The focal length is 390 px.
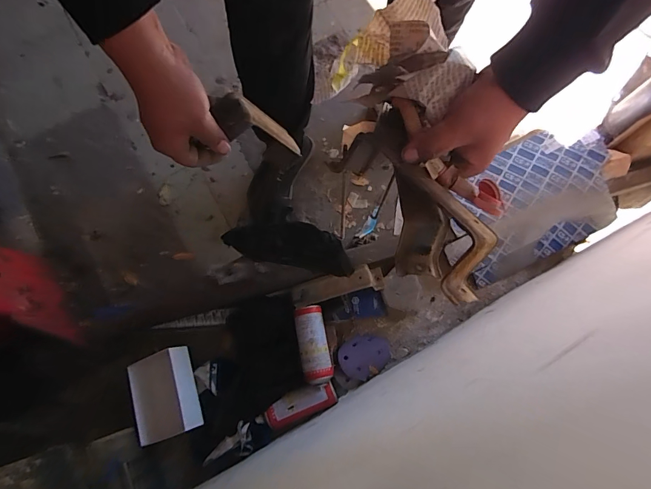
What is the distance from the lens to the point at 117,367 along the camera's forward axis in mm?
867

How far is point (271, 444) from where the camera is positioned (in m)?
0.810

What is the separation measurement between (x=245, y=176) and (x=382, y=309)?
19.83 inches

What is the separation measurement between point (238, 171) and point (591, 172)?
2.895ft

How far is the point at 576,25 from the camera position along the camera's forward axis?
32.0 cm

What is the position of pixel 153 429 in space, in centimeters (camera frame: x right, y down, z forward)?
(-36.5, 39.3, 81.9)

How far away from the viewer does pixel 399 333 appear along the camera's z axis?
0.916 m

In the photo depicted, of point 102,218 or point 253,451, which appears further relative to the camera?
point 102,218

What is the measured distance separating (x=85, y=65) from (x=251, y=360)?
39.08 inches

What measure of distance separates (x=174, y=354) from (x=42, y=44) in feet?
3.335

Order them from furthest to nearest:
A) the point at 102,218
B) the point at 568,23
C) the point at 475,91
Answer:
the point at 102,218 → the point at 475,91 → the point at 568,23

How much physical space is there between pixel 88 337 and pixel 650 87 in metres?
1.452

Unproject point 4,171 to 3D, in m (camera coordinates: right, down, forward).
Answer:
(-0.867, -0.197, 1.042)

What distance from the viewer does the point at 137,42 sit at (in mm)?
370

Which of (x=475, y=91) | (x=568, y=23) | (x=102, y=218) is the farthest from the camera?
(x=102, y=218)

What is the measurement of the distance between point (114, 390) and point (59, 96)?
2.715 ft

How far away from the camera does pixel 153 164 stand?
101.5cm

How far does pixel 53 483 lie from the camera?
59.7 cm

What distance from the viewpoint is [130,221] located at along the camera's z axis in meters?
1.003

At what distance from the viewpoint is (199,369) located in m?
0.866

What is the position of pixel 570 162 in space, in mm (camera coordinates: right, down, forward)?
(596, -198, 938)

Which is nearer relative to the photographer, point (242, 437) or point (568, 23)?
point (568, 23)
